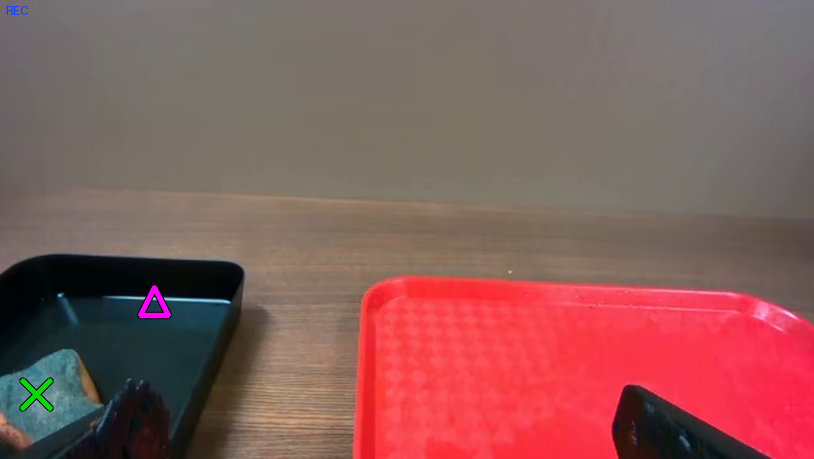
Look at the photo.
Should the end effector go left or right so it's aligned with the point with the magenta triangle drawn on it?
left
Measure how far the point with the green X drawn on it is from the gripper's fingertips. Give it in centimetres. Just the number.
26
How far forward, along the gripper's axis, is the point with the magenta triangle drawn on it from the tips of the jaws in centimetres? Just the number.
26
